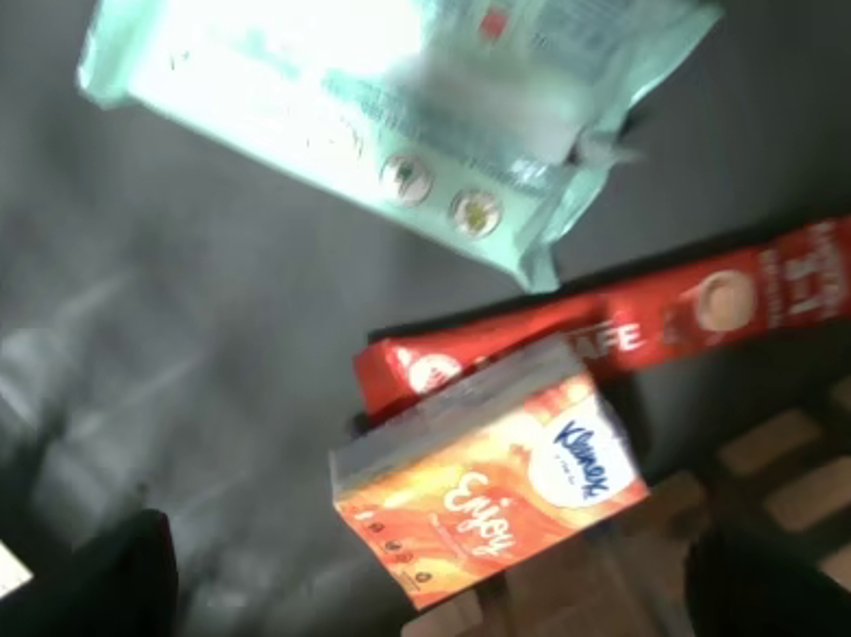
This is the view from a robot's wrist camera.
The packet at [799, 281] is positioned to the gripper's right.
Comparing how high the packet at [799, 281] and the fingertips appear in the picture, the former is higher.
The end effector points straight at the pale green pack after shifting 0.2 cm left and 5.2 cm up.
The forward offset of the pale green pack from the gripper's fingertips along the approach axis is 10.8 cm.
